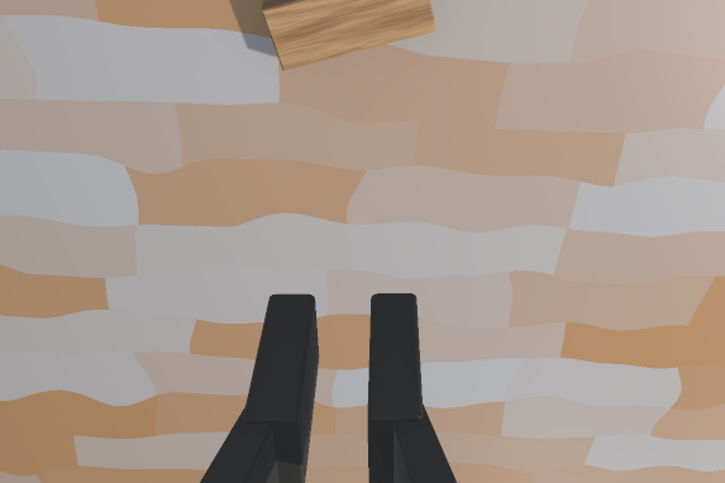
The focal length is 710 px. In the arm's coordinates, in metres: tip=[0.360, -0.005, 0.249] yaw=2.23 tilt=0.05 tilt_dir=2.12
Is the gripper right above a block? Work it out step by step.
Block: pixel (349, 15)
Spot straight below the gripper: (344, 46)
Offset right in the picture ≈ 0.003 m
Offset up in the picture ≈ 0.019 m
Picture right, in the arm's axes = (cos(yaw), sin(yaw)) = (cos(2.23), sin(2.23)) = (-0.612, 0.790)
Picture up, in the arm's axes = (-sin(yaw), cos(yaw)) = (-0.790, -0.612)
Move = offset right × picture right + offset up × picture up = 0.003 × (-0.612, 0.790) + 0.019 × (-0.790, -0.612) = (-0.017, -0.009) m
Goal = tip + move = (0.360, -0.005) + (-0.017, -0.009) = (0.343, -0.014) m
Length of the move = √((-0.017)² + (-0.009)²) = 0.019 m
Lined up (within 0.02 m)? 0.019 < 0.02, so yes
